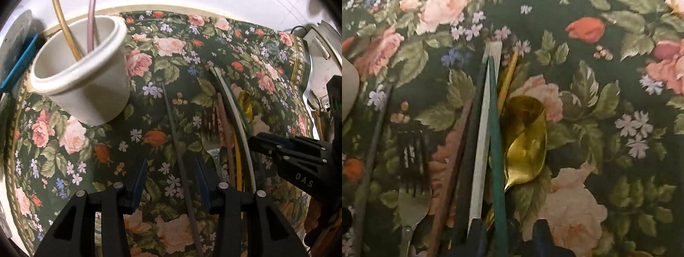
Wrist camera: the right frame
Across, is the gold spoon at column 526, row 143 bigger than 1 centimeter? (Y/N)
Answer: Y
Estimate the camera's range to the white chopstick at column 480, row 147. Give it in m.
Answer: 0.143 meters
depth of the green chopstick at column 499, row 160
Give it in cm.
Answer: 13.4 centimeters
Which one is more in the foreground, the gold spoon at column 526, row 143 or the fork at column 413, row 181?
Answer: the gold spoon
